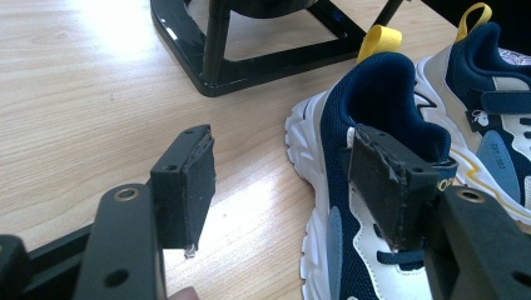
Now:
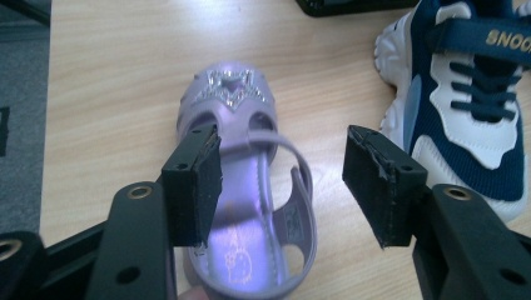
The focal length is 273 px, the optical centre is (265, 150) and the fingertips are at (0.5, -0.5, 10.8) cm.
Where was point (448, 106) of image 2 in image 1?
[375, 259]
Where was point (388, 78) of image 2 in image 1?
[304, 176]
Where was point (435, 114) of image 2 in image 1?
[361, 266]
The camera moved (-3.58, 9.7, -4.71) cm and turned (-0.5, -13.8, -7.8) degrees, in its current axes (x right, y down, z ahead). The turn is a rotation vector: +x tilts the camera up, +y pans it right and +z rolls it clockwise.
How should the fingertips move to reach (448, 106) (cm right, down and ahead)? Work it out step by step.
In image 1: (375, 259)
Lens distortion: small
Without the rotation = (375, 259) rotated by (0.5, 13.8, 7.8) degrees = (442, 291)
Shift in y = 291 - 106 = 185 px
Pixels from centre = 291 - 150 = 141 px
Depth = (focal length * move down - pixels from centre * move ahead) / shift = (273 * 9.7 - 141 * (-4.71)) / 185 = (2648.1 - (-664.11)) / 185 = 3312.21 / 185 = 17.9 cm
Right of the camera: about 12.2 cm
Down from the camera: about -2.9 cm
Offset = (right, down, depth) - fingertips = (12.2, -2.9, 17.9) - (0.5, -0.5, 10.8) = (11.7, -2.4, 7.1) cm
If I closed now, would that point be between the fingertips? no
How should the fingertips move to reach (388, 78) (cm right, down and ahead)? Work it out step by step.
In image 1: (304, 176)
Lens distortion: small
Without the rotation = (304, 176) rotated by (0.5, 13.8, 7.8) degrees = (370, 185)
Shift in y = 185 - 78 = 107 px
Pixels from centre = 185 - 150 = 35 px
Depth = (focal length * move down - pixels from centre * move ahead) / shift = (273 * 9.7 - 35 * (-4.71)) / 107 = (2648.1 - (-164.85)) / 107 = 2812.95 / 107 = 26.3 cm
Right of the camera = (x - centre x) * depth / focal length = (388 - 265) * 26.3 / 273 = 11.8 cm
Down from the camera = (y - centre y) * depth / focal length = (78 - 150) * 26.3 / 273 = -6.9 cm
Offset = (right, down, depth) - fingertips = (11.8, -6.9, 26.3) - (0.5, -0.5, 10.8) = (11.3, -6.4, 15.5) cm
If I closed now, would that point be between the fingertips? no
